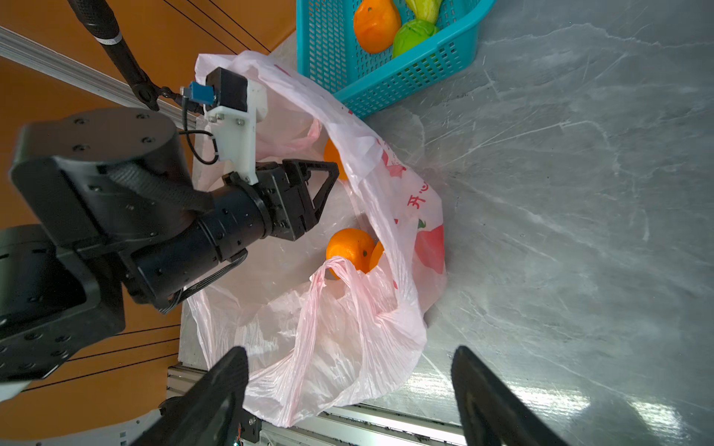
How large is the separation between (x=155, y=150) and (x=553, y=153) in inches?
13.96

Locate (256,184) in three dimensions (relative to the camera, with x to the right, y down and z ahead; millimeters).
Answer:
(-84, -27, 229)

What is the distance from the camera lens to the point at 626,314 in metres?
0.223

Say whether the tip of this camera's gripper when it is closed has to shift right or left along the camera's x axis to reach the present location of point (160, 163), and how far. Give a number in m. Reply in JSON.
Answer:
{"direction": "left", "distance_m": 0.102}

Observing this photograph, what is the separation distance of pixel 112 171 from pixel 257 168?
11.6 centimetres

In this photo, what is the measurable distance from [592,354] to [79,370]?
0.930m

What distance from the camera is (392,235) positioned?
190 mm

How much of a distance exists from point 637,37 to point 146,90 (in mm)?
726

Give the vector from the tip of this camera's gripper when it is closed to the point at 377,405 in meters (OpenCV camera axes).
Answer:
(0.040, 0.190, 0.245)

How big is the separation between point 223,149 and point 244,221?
66mm

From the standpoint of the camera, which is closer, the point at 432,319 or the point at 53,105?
the point at 432,319

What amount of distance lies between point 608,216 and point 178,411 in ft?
1.130

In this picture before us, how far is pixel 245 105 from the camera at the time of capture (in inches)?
8.75

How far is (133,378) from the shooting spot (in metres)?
0.638

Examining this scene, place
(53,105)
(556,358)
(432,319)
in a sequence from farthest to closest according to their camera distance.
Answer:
1. (53,105)
2. (432,319)
3. (556,358)

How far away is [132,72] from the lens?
453 mm

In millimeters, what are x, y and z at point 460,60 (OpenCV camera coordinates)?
(140, -183, 312)

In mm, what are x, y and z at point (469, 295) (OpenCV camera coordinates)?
(144, 88, 297)

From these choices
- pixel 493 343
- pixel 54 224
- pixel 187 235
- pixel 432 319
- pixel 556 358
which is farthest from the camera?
pixel 432 319

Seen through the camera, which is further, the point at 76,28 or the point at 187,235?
the point at 76,28

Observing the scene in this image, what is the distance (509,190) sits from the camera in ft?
0.950

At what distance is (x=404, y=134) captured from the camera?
37.9cm

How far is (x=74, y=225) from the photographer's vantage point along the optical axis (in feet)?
0.439

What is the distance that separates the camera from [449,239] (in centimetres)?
31.9

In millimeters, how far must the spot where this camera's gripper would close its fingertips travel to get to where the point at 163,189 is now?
131

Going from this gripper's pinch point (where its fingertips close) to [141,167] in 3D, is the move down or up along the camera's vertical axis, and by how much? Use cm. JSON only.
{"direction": "up", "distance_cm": 7.4}

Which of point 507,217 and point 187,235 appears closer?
point 187,235
